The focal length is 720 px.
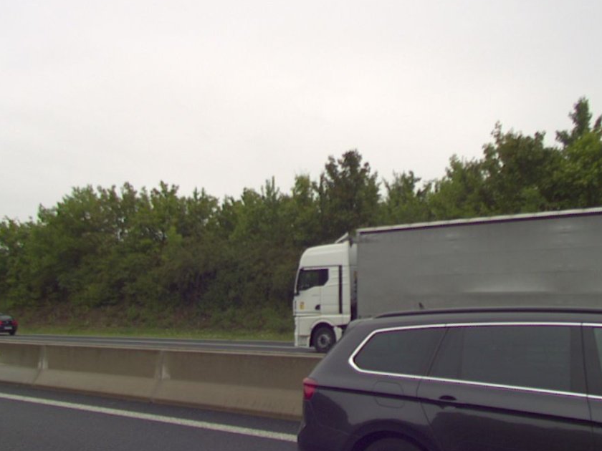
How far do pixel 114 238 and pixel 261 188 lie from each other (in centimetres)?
1327

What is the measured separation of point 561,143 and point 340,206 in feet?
40.6

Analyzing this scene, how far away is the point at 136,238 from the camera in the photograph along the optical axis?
171 ft

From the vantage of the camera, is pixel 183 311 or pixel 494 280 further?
pixel 183 311

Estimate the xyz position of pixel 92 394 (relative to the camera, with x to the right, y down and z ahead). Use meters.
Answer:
(-3.56, 2.79, 11.85)

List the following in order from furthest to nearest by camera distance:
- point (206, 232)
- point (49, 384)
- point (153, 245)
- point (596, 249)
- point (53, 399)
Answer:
point (153, 245) > point (206, 232) > point (596, 249) > point (49, 384) > point (53, 399)

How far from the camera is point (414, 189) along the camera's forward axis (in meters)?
48.0

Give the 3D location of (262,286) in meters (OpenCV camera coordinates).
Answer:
(-2.26, 3.48, 41.46)

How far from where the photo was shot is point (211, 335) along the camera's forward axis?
41.2 metres

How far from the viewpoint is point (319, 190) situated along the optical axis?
151 feet

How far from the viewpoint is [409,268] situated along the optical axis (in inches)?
869

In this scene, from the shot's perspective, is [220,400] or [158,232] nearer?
[220,400]

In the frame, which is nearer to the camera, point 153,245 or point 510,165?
point 510,165

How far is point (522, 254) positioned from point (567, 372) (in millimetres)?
15416

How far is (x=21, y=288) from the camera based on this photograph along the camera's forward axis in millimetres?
58497

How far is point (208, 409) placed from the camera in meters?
10.0

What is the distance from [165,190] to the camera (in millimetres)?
52065

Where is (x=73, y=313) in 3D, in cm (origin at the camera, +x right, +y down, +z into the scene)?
(-1720, 644, 5305)

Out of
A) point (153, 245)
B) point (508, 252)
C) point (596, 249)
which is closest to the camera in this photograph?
point (596, 249)

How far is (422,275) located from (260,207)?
26.7 m

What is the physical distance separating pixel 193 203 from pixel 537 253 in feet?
120

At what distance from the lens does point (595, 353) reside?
3875 millimetres

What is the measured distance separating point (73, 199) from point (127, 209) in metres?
5.52
